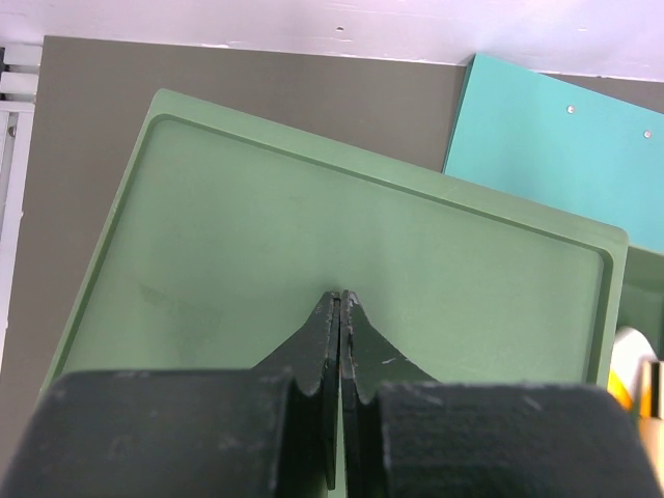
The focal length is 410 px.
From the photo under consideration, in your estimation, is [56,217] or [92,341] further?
[56,217]

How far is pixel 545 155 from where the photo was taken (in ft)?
1.314

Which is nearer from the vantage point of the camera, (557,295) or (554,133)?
(557,295)

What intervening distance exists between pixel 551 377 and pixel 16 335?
0.389 m

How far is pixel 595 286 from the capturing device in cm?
15.9

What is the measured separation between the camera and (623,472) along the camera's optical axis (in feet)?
0.098

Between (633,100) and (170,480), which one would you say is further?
(633,100)

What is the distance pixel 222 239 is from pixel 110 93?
12.21 inches

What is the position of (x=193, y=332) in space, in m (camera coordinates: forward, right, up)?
(0.141, -0.050, -0.029)

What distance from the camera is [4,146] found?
0.362 m

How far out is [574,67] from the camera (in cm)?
41.2

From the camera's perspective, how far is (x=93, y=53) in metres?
0.370

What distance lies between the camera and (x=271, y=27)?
0.363 metres

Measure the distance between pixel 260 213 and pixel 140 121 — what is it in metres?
0.286

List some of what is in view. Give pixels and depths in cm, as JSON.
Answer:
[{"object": "teal mat", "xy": [560, 145], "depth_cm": 40.2}]

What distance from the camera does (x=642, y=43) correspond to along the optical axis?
15.02 inches

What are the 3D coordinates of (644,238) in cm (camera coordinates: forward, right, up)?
(40.4, 31.1, 1.2)

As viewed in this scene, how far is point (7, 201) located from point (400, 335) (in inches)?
14.93
